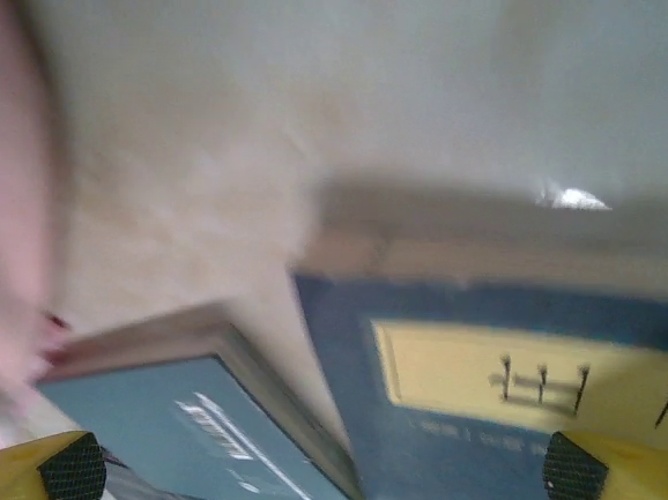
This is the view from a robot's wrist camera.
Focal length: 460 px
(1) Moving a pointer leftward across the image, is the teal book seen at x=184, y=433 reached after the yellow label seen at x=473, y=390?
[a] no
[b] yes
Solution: [b]
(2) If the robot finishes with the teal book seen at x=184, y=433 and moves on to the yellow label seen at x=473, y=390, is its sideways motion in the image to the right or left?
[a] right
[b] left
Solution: [a]
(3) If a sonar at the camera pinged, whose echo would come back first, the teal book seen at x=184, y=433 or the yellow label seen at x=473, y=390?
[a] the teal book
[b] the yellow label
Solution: [b]
